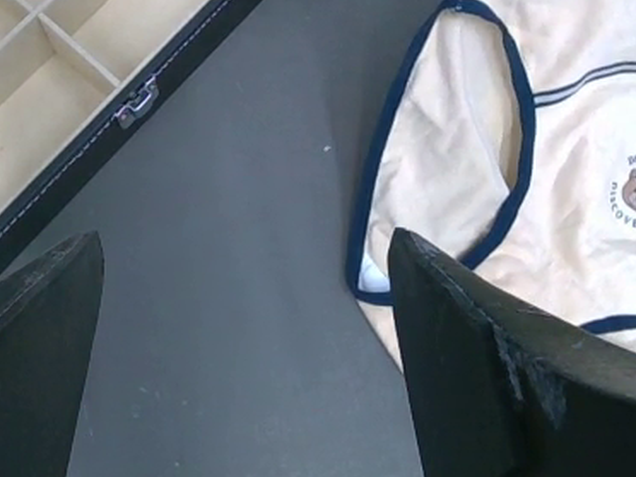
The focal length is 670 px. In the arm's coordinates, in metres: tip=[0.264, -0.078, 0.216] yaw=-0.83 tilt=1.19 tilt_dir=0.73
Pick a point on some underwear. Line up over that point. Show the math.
Underwear: at (546, 149)
Going straight down, the gripper lands at: (230, 324)
Offset right in the image ≈ 0.173 m
Offset up in the image ≈ 0.095 m
Image right, in the arm's axes = (cos(yaw), sin(yaw)) = (cos(-0.83), sin(-0.83)) = (0.675, -0.738)
Image up, in the arm's axes = (-sin(yaw), cos(yaw)) = (0.738, 0.675)
Move = offset right · image right + offset up · image up = 0.173 · (0.675, -0.738) + 0.095 · (0.738, 0.675) = (0.187, -0.064) m
Goal = tip + move = (0.264, -0.078) + (0.187, -0.064) = (0.451, -0.142) m
Distance to move = √(0.187² + (-0.064)²) = 0.198 m
Already lined up (within 0.02 m)? 0.198 ≥ 0.02, so no
